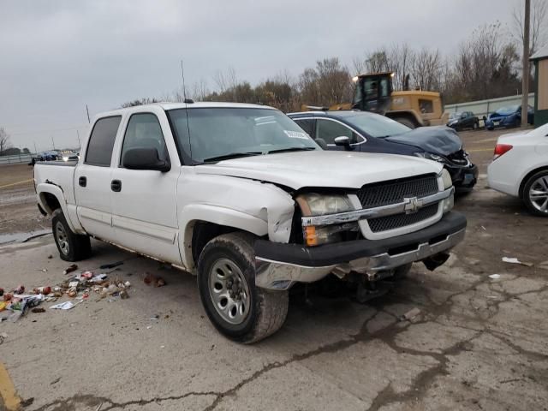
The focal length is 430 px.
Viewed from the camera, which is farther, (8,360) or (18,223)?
(18,223)

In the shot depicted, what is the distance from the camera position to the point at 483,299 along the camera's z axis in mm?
3848

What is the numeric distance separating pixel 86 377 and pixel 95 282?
6.94ft

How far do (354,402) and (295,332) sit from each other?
0.97 meters

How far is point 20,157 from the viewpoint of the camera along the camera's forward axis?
208ft

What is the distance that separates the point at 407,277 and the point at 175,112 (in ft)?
9.35

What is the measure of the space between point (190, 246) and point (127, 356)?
0.98 m

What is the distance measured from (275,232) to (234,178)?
0.62 m

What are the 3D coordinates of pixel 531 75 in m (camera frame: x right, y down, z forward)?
(26.12, -13.17, 43.81)

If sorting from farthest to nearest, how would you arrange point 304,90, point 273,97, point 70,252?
point 304,90, point 273,97, point 70,252

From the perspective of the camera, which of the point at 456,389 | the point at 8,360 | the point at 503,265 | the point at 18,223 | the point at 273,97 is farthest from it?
the point at 273,97

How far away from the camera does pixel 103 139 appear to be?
4984 mm

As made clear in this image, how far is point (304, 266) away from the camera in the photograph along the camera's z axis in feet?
9.01

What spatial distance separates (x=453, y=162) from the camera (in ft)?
23.6

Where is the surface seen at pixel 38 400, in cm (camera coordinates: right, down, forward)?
(-158, 130, 289)

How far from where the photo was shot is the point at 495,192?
8.33 metres

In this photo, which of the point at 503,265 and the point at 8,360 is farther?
the point at 503,265

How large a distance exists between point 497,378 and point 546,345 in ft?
2.01

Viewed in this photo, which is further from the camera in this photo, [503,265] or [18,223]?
[18,223]

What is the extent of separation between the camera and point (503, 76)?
46.8 metres

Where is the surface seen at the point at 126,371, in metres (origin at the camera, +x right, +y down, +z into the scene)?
(-1.07, 1.20, 3.12)

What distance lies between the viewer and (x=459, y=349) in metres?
3.05

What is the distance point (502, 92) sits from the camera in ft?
152
